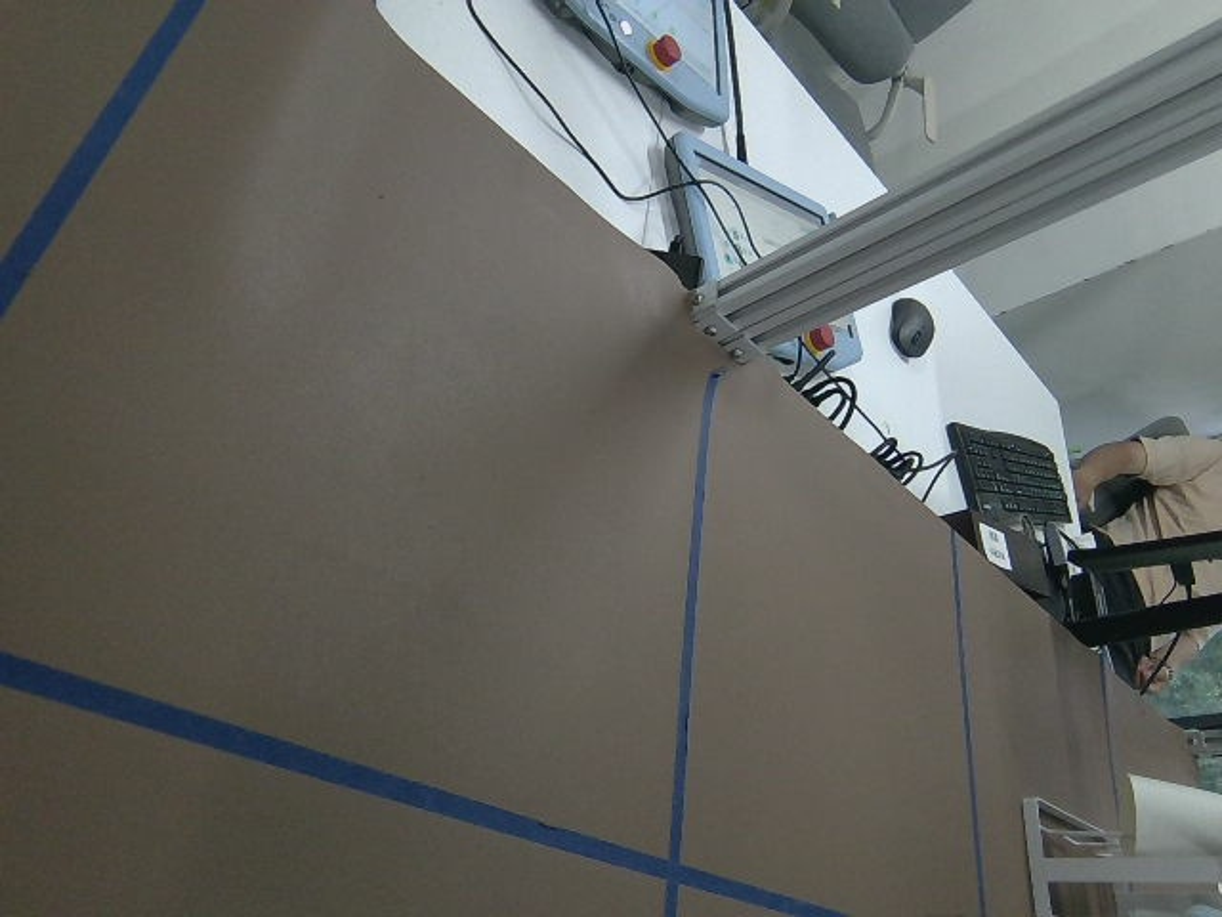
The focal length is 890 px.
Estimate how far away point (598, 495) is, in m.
0.533
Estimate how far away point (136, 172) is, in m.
0.378
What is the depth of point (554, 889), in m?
0.425
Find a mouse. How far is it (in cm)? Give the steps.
Location: (909, 316)
Opposite edges: (912, 298), (912, 356)
Size in the image = 356 - 298 = 58 px
Physical size ≈ 8.6 cm
Distance = focal length · physical size / size in the image = 890 · 8.6 / 58 = 132.0 cm
